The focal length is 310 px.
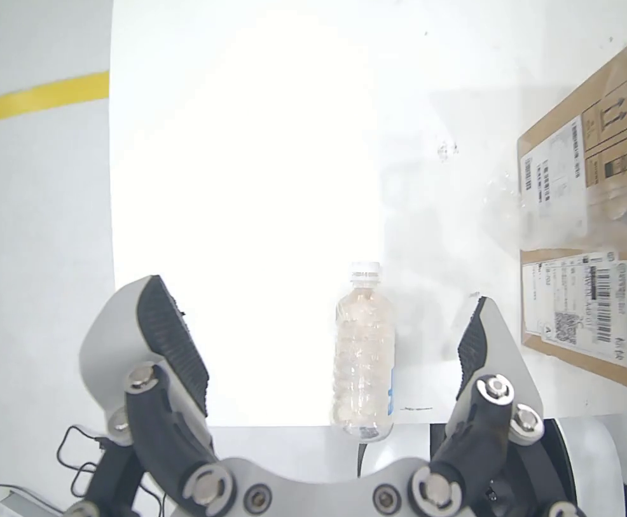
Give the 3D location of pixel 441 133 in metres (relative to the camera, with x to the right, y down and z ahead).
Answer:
(0.145, -0.142, 0.347)

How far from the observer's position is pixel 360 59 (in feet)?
1.19

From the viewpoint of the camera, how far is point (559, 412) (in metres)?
0.32

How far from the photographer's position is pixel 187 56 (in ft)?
1.25

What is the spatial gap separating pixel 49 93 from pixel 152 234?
1.10 m

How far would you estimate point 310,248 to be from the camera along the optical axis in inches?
14.16

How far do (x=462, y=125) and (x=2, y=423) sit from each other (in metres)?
1.59

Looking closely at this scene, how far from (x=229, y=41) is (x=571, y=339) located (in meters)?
0.48

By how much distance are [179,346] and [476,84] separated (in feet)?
1.34

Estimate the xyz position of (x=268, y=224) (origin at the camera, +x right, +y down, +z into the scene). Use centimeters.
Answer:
(-5.3, -4.0, 36.6)

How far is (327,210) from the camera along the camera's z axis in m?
0.36

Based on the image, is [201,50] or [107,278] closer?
[201,50]

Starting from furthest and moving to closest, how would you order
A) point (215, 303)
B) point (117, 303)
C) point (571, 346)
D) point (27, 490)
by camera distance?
point (27, 490) → point (215, 303) → point (571, 346) → point (117, 303)

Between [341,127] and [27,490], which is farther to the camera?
[27,490]

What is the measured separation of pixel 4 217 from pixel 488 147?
146.1 centimetres

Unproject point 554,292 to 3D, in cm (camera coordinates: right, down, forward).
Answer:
(22.4, 3.1, 26.4)

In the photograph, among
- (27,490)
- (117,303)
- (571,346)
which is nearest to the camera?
(117,303)

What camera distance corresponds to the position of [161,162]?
379 mm

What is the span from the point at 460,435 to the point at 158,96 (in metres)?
0.45

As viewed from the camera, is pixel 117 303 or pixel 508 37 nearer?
pixel 117 303

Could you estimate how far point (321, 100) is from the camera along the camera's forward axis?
0.36 meters

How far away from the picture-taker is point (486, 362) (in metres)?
0.09

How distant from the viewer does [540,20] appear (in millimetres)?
342
